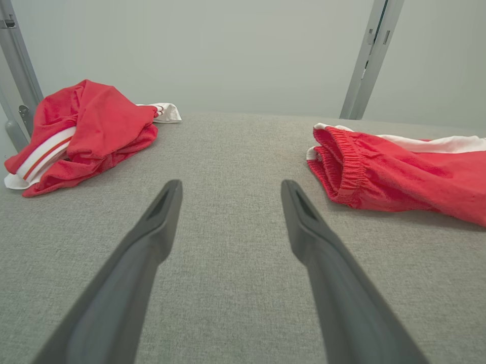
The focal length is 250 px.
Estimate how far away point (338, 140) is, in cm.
26.1
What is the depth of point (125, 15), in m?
0.656
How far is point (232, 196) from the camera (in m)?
0.269
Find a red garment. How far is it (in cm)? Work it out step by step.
Position in the image: (87, 112)
Opposite edges: (6, 168), (135, 104)
Apparent size = sqrt((135 - 6)^2 + (168 - 104)^2) = 144 px
Actual size ≈ 17.4 cm
Depth = focal length * actual size / apparent size = 250 * 17.4 / 144 = 30.2 cm
